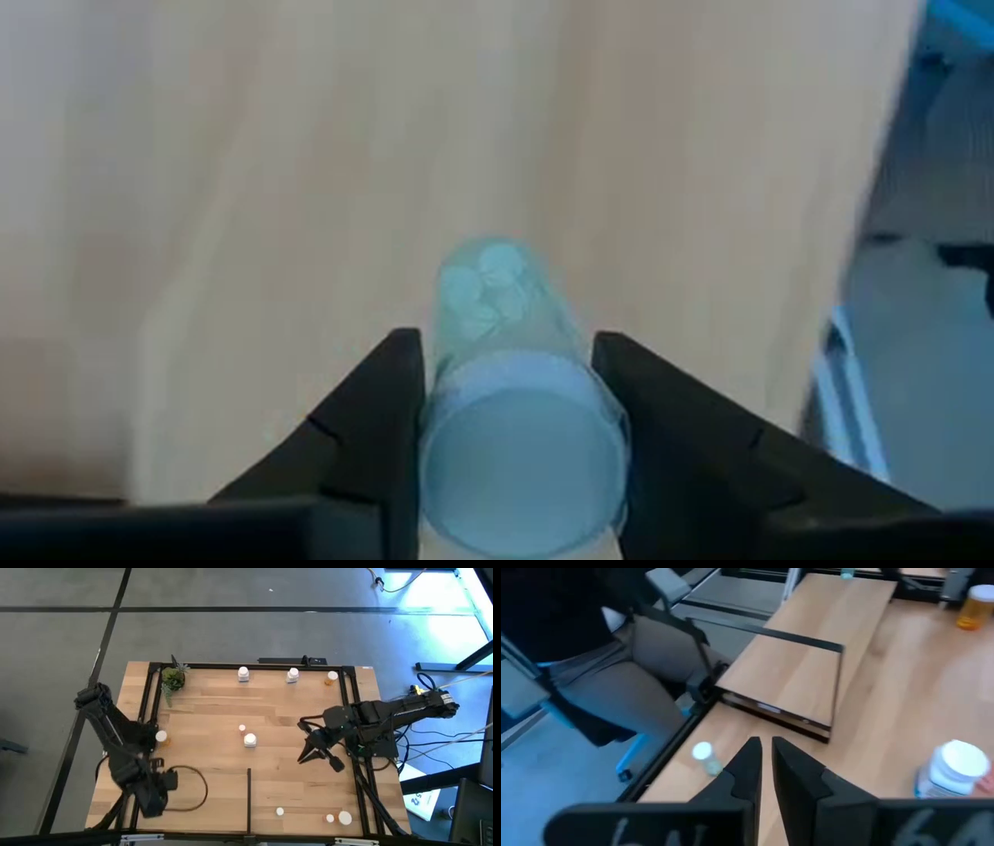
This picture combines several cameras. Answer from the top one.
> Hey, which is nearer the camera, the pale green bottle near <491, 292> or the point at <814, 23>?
The pale green bottle near <491, 292>.
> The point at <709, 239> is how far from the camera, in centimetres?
21.6 cm.
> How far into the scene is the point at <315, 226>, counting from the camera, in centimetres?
19.1 cm.
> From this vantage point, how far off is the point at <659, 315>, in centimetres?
22.1 cm.
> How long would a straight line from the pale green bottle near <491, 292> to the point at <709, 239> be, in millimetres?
101 mm.
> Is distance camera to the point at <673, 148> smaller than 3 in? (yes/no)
No.
